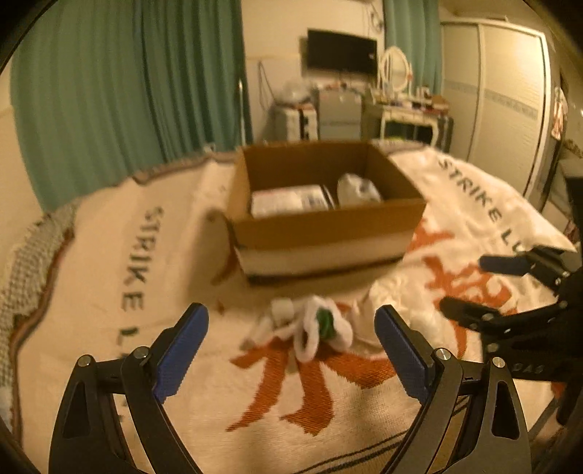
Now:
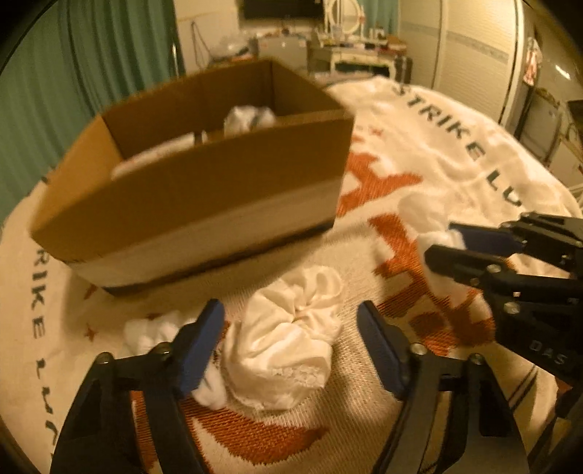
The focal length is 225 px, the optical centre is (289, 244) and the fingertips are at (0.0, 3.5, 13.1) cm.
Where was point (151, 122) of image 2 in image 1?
[282, 168]
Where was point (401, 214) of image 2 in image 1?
[440, 256]
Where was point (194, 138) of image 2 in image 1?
[322, 190]
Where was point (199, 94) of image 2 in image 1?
[317, 157]
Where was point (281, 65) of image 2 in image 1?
[377, 150]
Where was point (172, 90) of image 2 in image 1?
[300, 149]
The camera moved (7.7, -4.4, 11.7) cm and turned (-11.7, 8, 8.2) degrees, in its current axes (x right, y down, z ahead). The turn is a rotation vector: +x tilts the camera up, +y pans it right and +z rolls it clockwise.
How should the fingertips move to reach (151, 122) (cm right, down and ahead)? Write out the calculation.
Match in image 1: (282, 168)
Lens distortion: too large to triangulate
Depth ≈ 19.8 cm
Right of the camera ≈ -16.1 cm
Down from the camera ≈ -14.3 cm
From the fingertips = (right, down, depth) − fingertips = (-16.1, -14.3, 19.8) − (0.0, 3.5, 13.1) = (-16.1, -17.8, 6.7) cm
Between the fingers? no
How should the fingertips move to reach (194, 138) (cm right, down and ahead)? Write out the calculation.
Match in image 1: (322, 190)
Lens distortion: too large to triangulate
Depth ≈ 18.4 cm
Right of the camera ≈ -9.1 cm
Down from the camera ≈ -10.2 cm
From the fingertips = (right, down, depth) − fingertips = (-9.1, -10.2, 18.4) − (0.0, 3.5, 13.1) = (-9.1, -13.7, 5.3) cm
Between the fingers? no
